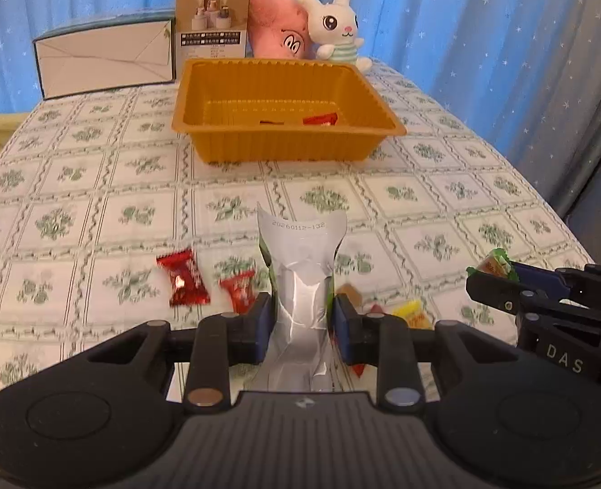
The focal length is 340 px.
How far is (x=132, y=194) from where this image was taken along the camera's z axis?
33.8 cm

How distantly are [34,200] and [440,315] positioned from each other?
45.7 centimetres

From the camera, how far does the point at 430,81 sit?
0.90 m

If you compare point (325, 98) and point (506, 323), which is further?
point (325, 98)

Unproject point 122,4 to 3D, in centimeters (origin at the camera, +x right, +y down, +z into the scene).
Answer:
(-49.2, -63.7, 64.5)

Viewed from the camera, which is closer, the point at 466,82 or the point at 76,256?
the point at 76,256

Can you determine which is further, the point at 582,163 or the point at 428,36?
the point at 582,163

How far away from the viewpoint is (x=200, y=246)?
1.006 feet

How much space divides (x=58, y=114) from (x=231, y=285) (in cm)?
45.9

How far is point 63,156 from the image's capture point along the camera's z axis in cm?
36.1

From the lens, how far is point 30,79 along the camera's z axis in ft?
2.52

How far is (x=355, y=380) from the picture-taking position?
0.24 metres

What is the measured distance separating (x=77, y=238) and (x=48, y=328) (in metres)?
0.10

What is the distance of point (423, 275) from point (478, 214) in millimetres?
149

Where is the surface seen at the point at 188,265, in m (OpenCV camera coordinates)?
(-0.095, 0.018, 0.274)

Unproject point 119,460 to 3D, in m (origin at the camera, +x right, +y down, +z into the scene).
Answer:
(-0.030, 0.037, 0.042)

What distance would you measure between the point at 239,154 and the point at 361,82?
0.23m

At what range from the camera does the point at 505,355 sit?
72 mm

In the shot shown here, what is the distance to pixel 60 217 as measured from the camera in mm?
299

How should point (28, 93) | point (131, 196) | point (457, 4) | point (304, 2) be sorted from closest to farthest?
1. point (131, 196)
2. point (304, 2)
3. point (457, 4)
4. point (28, 93)

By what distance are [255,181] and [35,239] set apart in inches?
10.21

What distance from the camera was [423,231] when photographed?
357 mm

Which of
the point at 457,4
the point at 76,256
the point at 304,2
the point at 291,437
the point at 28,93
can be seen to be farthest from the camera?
the point at 28,93
